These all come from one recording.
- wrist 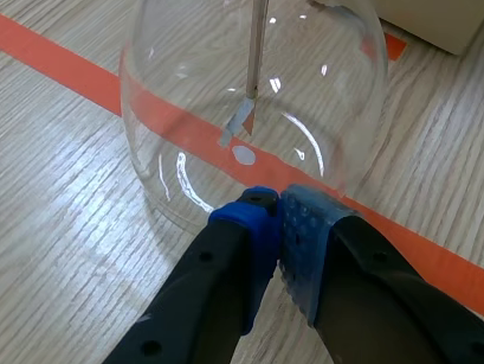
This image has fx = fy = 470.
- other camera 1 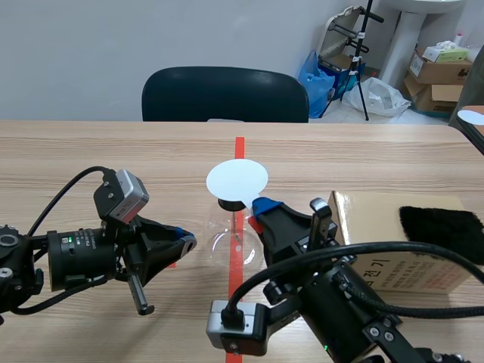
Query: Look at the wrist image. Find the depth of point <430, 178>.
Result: The camera sees point <430, 178> at a depth of 216 millimeters.
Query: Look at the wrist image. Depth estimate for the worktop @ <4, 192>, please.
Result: The camera is separated from the worktop @ <4, 192> by 192 millimeters.
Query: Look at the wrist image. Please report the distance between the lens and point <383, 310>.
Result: From the lens, point <383, 310> is about 81 millimeters away.
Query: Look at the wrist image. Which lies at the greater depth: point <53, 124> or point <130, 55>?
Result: Between point <130, 55> and point <53, 124>, the one that lies farther from the camera is point <53, 124>.
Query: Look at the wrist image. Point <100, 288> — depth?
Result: The distance from the camera to point <100, 288> comes out to 175 millimeters.
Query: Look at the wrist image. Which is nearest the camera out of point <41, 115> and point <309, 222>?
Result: The nearer to the camera, of point <41, 115> and point <309, 222>, is point <309, 222>.
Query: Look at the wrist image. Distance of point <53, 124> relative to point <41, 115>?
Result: A straight line from point <41, 115> to point <53, 124> would be 8 millimeters long.
